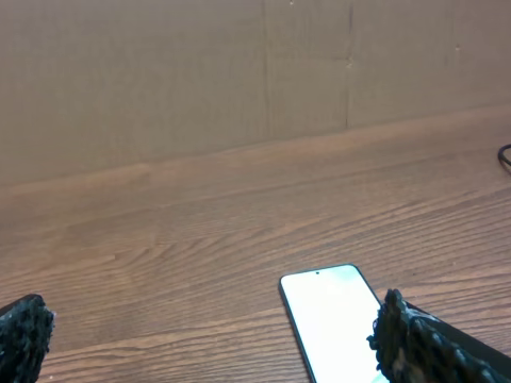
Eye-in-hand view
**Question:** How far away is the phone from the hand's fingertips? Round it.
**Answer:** 23 cm

